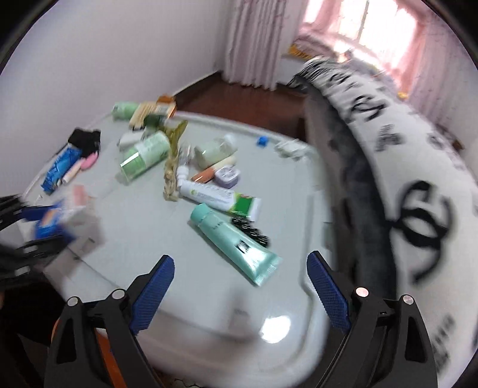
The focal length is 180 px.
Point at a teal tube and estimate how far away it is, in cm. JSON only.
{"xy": [234, 243], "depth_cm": 20.7}
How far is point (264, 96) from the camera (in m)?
1.550
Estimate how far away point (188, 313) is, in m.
0.171
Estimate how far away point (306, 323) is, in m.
0.173
